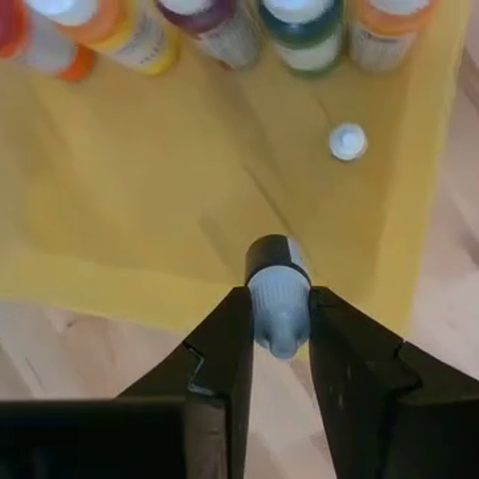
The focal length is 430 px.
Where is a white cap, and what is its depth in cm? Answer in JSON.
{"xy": [347, 139], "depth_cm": 19.9}
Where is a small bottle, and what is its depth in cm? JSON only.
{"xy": [304, 21], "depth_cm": 16.3}
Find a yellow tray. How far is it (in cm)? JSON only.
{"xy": [111, 180], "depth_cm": 27.5}
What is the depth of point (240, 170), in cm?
25.8
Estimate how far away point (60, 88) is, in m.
0.273
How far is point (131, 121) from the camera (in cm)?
26.7
